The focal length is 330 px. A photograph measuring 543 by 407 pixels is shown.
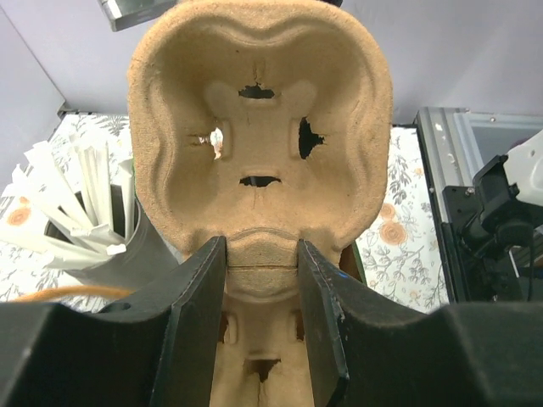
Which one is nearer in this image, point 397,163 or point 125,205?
point 125,205

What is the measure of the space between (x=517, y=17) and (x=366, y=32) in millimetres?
549

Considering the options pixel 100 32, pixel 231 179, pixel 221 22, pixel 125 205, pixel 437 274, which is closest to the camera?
pixel 221 22

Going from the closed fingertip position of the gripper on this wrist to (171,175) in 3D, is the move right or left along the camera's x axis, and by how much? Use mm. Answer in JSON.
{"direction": "left", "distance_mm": 38}

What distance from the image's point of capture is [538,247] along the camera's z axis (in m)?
0.460

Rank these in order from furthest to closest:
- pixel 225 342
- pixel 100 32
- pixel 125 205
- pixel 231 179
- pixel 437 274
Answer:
pixel 100 32, pixel 437 274, pixel 125 205, pixel 225 342, pixel 231 179

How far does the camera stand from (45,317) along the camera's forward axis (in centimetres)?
3.4

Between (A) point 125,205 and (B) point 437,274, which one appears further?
(B) point 437,274

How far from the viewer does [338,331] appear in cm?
7.1

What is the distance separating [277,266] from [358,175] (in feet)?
0.173

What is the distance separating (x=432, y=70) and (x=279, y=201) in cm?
56.3

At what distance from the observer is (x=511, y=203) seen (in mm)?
364

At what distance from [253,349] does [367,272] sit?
1.026 feet

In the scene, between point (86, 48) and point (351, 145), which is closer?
point (351, 145)

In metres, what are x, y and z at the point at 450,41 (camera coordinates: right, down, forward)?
(0.305, -0.271, 0.539)

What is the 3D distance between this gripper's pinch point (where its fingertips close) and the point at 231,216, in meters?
0.021

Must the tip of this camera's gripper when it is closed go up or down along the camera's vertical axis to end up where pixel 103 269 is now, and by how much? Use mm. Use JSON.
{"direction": "down", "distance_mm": 45}

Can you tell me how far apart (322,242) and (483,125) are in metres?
0.635

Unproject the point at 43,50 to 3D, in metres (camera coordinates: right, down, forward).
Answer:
(-0.419, -0.296, 0.623)

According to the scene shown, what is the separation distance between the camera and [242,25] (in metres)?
0.123

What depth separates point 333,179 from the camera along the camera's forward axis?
155 mm

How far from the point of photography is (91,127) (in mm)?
666

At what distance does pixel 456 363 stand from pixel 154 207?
0.125m

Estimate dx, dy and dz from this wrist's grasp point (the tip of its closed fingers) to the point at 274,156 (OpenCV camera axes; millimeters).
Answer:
(6, -44, 25)

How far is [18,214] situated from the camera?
0.555 m

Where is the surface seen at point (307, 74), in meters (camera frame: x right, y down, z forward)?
(0.019, -0.059, 0.148)

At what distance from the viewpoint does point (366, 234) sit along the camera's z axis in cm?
50.3
